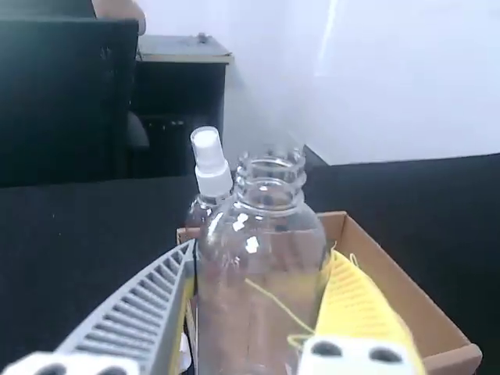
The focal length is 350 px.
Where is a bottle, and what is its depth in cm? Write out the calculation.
Position in the image: (262, 253)
Edges: (198, 261), (327, 261)
Span in the image = 327 - 198 = 129 px
Actual span ~ 3.8 cm
Distance = focal length * actual span / span in the image = 350 * 3.8 / 129 = 10.3 cm
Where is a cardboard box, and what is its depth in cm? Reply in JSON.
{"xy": [450, 341], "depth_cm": 21.8}
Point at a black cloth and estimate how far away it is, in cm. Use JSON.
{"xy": [75, 241], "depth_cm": 33.8}
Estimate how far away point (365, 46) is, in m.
0.993
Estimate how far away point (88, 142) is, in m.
0.641
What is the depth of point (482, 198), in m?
0.469
